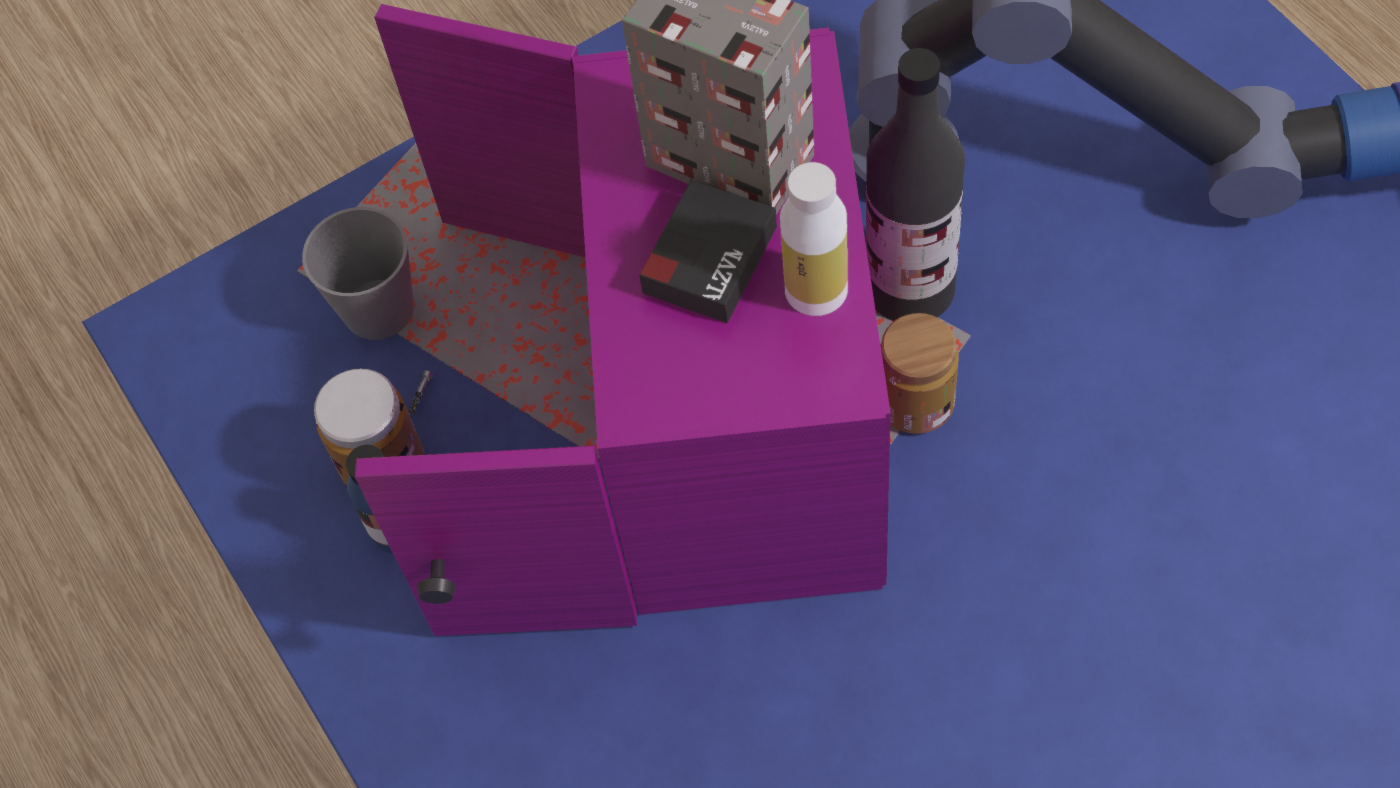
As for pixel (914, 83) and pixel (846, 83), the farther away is pixel (846, 83).
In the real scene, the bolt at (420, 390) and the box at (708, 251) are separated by 41 centimeters, point to point.
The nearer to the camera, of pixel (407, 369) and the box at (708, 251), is the box at (708, 251).
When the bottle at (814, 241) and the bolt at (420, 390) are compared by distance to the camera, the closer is the bottle.
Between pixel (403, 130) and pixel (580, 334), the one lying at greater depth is pixel (403, 130).
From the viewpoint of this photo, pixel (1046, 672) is 152 centimeters away.
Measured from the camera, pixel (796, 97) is 133 centimeters away.
